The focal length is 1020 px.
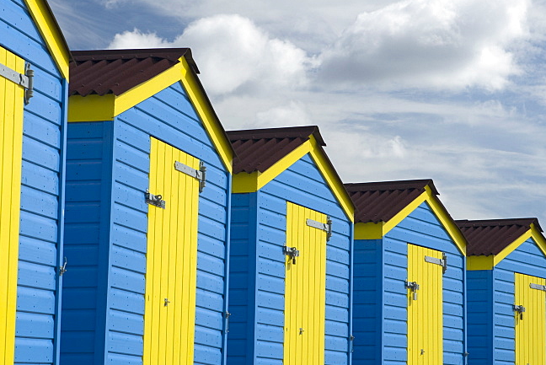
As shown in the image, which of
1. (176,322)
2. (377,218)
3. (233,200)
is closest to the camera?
(176,322)

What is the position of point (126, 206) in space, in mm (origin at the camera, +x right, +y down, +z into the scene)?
(-1359, 227, 9506)

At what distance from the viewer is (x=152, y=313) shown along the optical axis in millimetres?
9956

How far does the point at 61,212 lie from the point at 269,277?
421 cm

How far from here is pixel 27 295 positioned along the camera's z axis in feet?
26.9

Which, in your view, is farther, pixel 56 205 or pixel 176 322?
pixel 176 322

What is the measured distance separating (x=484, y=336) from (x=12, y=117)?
11.7 m

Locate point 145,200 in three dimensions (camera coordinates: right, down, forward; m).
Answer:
(-1.23, 0.17, 9.83)

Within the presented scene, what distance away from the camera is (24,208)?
8.17m

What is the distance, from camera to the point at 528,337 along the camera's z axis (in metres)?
18.7

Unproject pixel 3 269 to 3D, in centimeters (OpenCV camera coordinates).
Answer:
(-205, 66, 779)

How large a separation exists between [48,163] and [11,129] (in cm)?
73

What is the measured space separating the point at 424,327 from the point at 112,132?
26.8 feet

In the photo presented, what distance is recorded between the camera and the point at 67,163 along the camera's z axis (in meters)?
9.37

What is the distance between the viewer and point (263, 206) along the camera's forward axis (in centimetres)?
1235

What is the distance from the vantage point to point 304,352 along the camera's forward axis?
43.2ft

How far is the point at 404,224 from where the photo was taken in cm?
1562

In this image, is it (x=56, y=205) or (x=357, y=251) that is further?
(x=357, y=251)

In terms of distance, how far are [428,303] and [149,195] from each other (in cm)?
743

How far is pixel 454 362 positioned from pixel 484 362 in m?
1.05

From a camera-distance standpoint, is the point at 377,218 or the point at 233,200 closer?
the point at 233,200

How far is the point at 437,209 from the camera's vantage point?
54.2 feet

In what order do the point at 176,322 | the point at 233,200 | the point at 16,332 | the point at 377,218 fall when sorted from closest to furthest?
1. the point at 16,332
2. the point at 176,322
3. the point at 233,200
4. the point at 377,218
